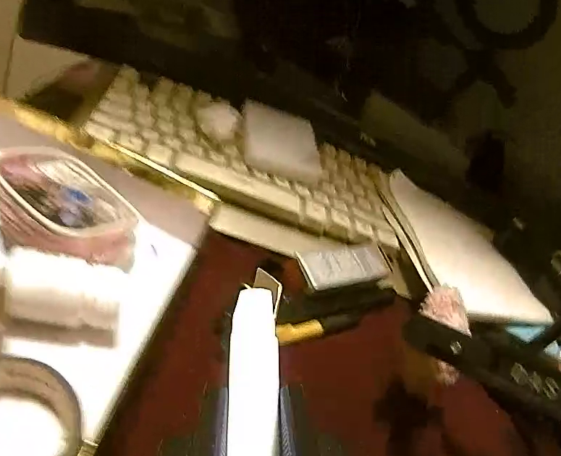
- which is deeper point 477,203 or the pink-edged pouch near 63,206
= point 477,203
- Relative to the small grey block near 343,265, how far back does the pale keyboard near 255,167 sit, in centimetres? Just the number.
= 4.9
- Order point 295,219 and the dark red worktop near 176,363 by distance to the camera: which is closest?
= dark red worktop near 176,363
